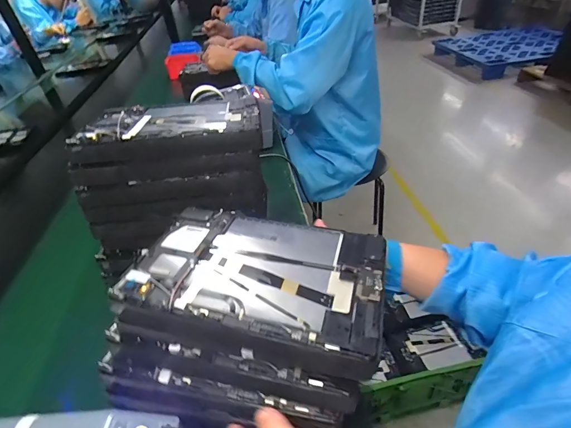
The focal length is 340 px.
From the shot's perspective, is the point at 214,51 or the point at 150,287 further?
the point at 214,51

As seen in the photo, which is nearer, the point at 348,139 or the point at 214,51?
the point at 214,51

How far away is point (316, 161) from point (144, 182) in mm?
749

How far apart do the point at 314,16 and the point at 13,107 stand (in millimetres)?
2377

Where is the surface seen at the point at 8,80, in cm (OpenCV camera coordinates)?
(-163.7, -78.8, 197.8)

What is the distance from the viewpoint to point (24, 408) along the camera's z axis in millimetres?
407

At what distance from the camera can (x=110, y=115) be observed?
505mm

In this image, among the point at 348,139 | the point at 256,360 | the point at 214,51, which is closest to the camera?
the point at 256,360

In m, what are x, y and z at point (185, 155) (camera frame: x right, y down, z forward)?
(-0.127, -0.074, 0.427)

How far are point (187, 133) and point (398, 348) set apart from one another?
2.848ft

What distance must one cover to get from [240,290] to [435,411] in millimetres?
977

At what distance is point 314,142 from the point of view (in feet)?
3.588

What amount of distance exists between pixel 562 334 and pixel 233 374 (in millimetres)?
254

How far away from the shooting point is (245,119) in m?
0.452

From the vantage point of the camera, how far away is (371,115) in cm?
109.0

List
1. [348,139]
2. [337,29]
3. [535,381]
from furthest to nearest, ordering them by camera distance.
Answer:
[348,139] > [337,29] > [535,381]

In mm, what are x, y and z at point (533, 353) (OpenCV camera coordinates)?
(184, 104, 249)

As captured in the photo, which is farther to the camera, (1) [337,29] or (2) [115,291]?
(1) [337,29]

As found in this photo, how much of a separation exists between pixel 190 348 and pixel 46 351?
0.992 feet

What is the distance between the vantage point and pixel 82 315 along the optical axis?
0.491 meters

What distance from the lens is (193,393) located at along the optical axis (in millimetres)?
308

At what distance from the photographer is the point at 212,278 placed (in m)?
0.316

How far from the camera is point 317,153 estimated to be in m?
1.114
